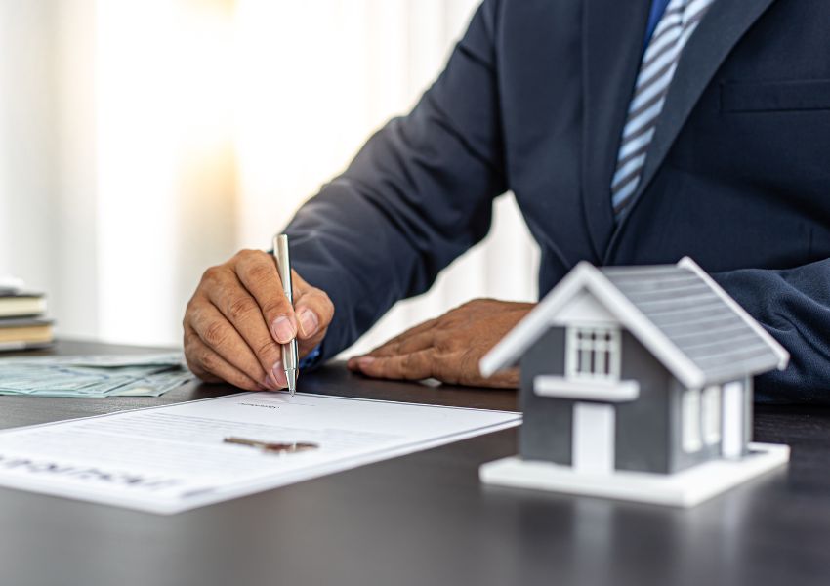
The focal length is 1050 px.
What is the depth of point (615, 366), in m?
0.59
